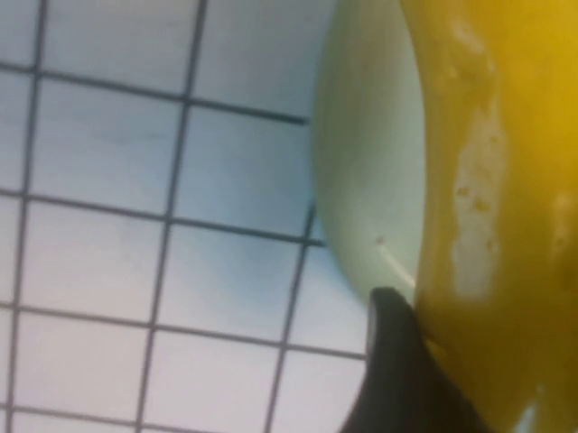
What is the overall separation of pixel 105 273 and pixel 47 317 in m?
0.03

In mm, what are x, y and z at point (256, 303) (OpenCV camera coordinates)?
(-11, 27, 197)

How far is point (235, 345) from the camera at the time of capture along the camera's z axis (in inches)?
7.92

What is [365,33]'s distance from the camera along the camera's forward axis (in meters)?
0.17

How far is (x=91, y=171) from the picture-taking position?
18.4 centimetres

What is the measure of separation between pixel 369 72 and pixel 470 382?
0.12m

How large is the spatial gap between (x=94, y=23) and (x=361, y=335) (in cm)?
13.8

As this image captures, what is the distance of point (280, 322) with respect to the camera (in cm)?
19.9

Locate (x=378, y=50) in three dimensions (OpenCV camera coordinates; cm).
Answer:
(2.8, -5.6, 17.1)

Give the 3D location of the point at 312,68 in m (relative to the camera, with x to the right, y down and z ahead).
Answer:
(0.008, -0.051, 0.174)

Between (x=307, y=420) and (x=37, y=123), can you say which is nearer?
(x=37, y=123)

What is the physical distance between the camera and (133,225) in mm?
189

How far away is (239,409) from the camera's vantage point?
0.21 meters

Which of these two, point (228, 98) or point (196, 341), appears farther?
point (196, 341)

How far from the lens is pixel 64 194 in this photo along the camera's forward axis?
7.32 inches

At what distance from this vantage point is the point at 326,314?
198mm

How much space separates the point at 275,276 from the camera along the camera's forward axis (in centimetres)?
19.5

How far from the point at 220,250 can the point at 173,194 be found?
0.03 meters

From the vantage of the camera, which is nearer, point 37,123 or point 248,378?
point 37,123

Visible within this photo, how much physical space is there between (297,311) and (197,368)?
0.04 metres

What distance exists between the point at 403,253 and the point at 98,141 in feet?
0.36
